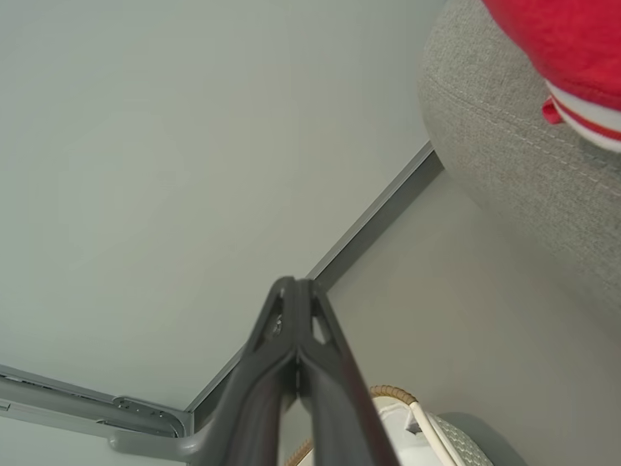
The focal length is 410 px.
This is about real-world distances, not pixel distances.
How far are pixel (x=42, y=162) and pixel (x=437, y=54) from each other? Approximately 20.6 inches.
Estimate the camera's range to pixel (x=163, y=455). Pixel (x=163, y=455) sits about 29.4 inches away.
Are the camera and pixel (x=269, y=237) separated by more than 40 inches? no
how far apart pixel (x=163, y=455) and pixel (x=536, y=225) It comes to 30.8 inches.
How much is the distance from pixel (x=550, y=343) to pixel (x=269, y=237)? Best guess: 17.1 inches.
Camera distance of pixel (x=536, y=225)? Approximately 9.9 inches.
whats closer to the camera pixel (x=42, y=162) or pixel (x=5, y=383) It's pixel (x=42, y=162).
Which is farther out, pixel (x=437, y=54) or pixel (x=550, y=343)? The more distant is pixel (x=550, y=343).
